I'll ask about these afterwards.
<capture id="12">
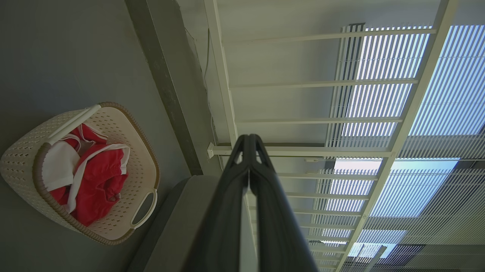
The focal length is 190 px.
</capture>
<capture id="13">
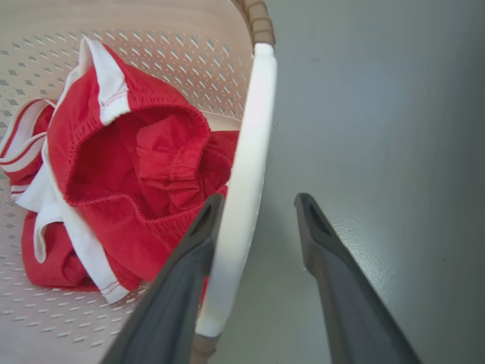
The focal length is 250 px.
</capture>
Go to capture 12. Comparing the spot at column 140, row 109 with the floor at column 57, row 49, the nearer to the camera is the floor at column 57, row 49.
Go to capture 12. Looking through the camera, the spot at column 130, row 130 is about 46 cm away.
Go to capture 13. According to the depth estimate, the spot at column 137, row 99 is 17 cm from the camera.
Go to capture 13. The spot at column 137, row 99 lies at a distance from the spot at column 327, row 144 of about 19 cm.
